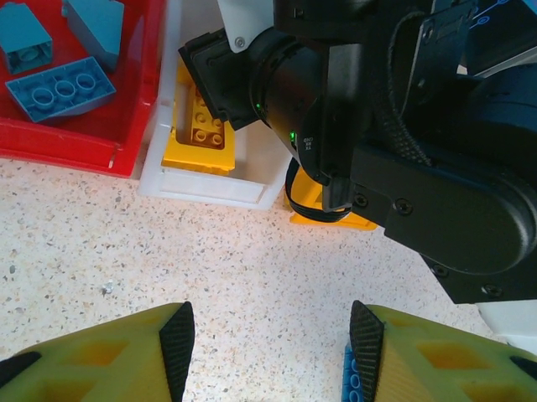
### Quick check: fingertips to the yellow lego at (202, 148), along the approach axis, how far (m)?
Around 0.203 metres to go.

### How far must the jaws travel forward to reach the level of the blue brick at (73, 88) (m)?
That'd be 0.182 metres.

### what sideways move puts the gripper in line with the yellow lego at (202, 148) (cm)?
Around 6.2 centimetres left.

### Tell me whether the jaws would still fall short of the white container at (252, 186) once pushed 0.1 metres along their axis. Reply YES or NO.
YES

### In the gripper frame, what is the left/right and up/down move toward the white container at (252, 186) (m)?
Go 0.019 metres left and 0.048 metres down.

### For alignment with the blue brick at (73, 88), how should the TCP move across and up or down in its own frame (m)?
Go 0.150 metres left and 0.038 metres up.

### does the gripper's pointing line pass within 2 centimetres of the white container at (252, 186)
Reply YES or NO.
NO

